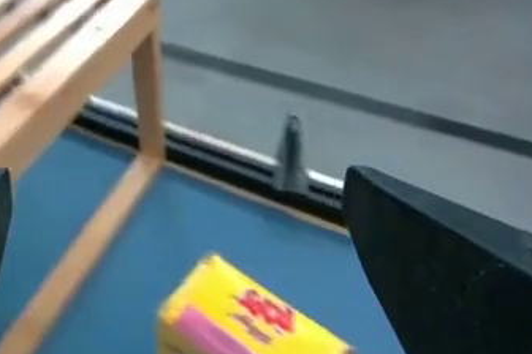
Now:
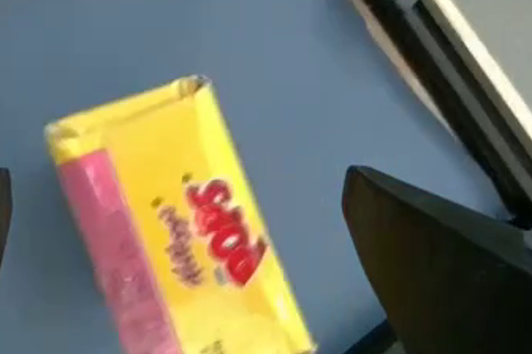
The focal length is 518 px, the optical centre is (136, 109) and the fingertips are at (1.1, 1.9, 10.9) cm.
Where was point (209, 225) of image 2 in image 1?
[258, 311]
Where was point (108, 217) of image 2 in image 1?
[209, 334]
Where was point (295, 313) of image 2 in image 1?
[328, 334]
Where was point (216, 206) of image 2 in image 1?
[255, 301]
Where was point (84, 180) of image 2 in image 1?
[188, 325]
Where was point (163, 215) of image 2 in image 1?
[234, 318]
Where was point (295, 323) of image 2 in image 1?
[334, 335]
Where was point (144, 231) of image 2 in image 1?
[229, 330]
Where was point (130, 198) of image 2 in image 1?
[214, 319]
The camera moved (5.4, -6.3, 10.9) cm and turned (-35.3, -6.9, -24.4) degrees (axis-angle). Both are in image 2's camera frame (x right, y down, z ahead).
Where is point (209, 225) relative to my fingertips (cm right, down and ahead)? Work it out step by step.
Match in image 1: (258, 311)
Lens distortion: small
Without the rotation = (258, 311) rotated by (35.3, 6.9, 24.4) degrees = (290, 35)
Parallax in y = 35 - 225 = -190 px
Pixels from centre = 35 - 109 = -74 px
Depth = (focal length * move down - pixels from centre * move ahead) / parallax = (518 * (-6.3) - (-74) * 10.9) / (-190) = (-3263.4 - (-806.6)) / (-190) = -2456.8 / (-190) = 12.9 cm
Right of the camera = (x - centre x) * depth / focal length = (209 - 136) * 12.9 / 518 = 1.8 cm
Down from the camera = (y - centre y) * depth / focal length = (225 - 109) * 12.9 / 518 = 2.9 cm
Offset = (right, down, depth) - fingertips = (1.8, 2.9, 12.9) - (1.1, 1.9, 10.9) = (0.7, 1.0, 2.0) cm
Between the fingers? maybe
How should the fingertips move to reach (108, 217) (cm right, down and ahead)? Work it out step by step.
Match in image 1: (209, 334)
Lens distortion: small
Without the rotation = (209, 334) rotated by (35.3, 6.9, 24.4) degrees = (238, 33)
Parallax in y = 33 - 217 = -184 px
Pixels from centre = 33 - 109 = -76 px
Depth = (focal length * move down - pixels from centre * move ahead) / parallax = (518 * (-6.3) - (-76) * 10.9) / (-184) = (-3263.4 - (-828.4)) / (-184) = -2435 / (-184) = 13.2 cm
Right of the camera = (x - centre x) * depth / focal length = (108 - 136) * 13.2 / 518 = -0.7 cm
Down from the camera = (y - centre y) * depth / focal length = (217 - 109) * 13.2 / 518 = 2.8 cm
Offset = (right, down, depth) - fingertips = (-0.7, 2.8, 13.2) - (1.1, 1.9, 10.9) = (-1.8, 0.9, 2.3) cm
Between the fingers? no
